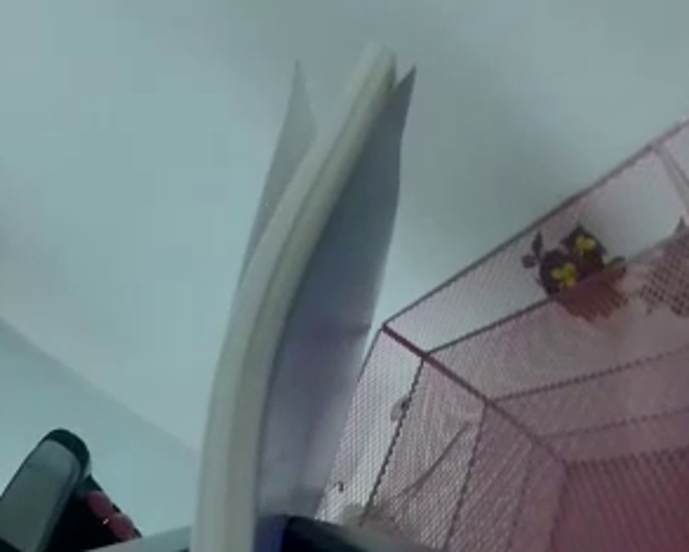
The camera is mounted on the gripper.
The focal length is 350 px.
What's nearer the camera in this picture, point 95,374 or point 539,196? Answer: Point 539,196.
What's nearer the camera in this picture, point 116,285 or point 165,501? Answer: Point 116,285.
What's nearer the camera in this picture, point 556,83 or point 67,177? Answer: Point 556,83.
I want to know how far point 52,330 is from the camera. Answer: 110.0 cm.
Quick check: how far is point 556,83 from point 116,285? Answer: 106.3 cm.
